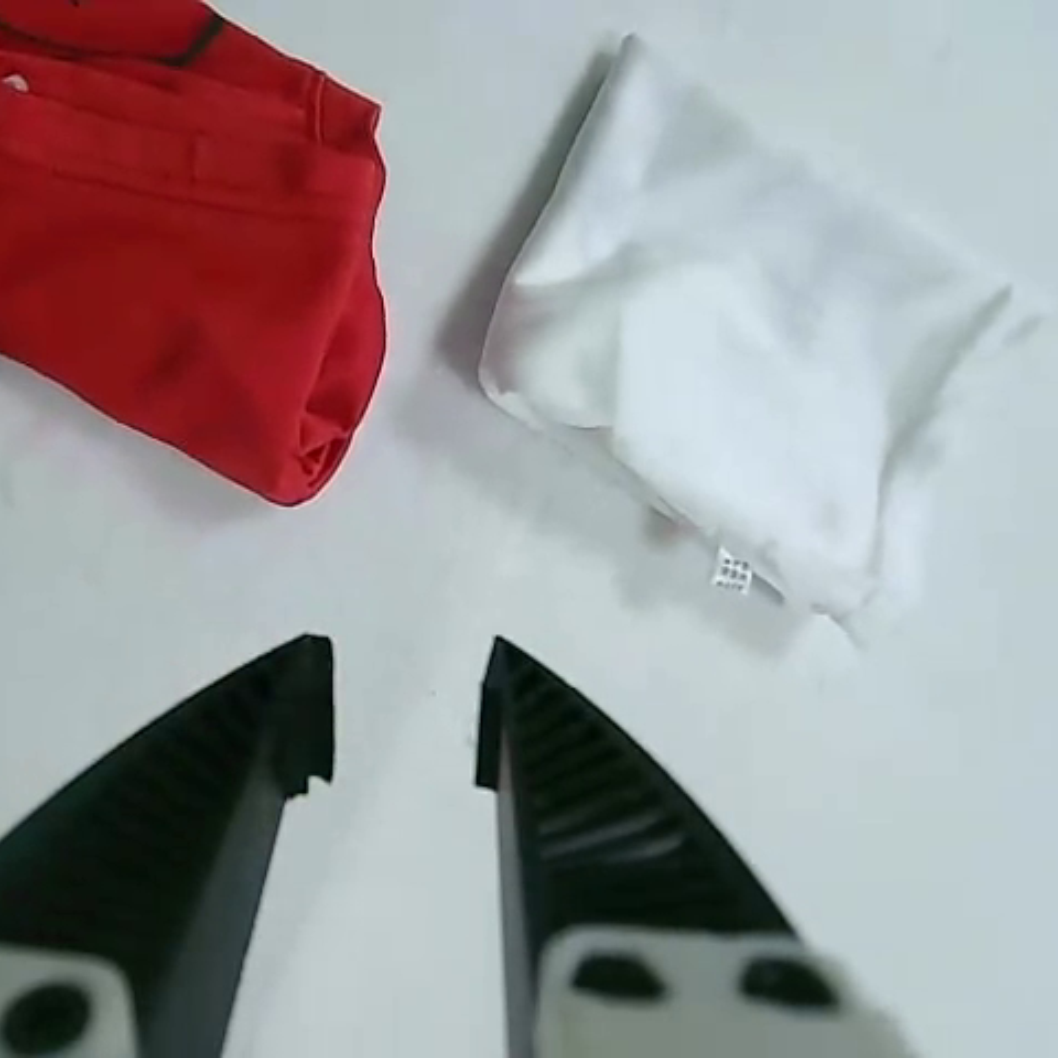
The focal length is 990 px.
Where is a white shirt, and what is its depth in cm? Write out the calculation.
Pixel: (750, 333)
Endpoints: (543, 212), (924, 456)
Size in pixels = √((924 − 543)² + (456 − 212)²) = 452 px
True size ≈ 15.5 cm
Depth = focal length × true size ÷ size in pixels = 990 × 15.5 ÷ 452 = 33.9 cm
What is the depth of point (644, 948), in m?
0.079
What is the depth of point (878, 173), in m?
0.359
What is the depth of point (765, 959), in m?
0.078
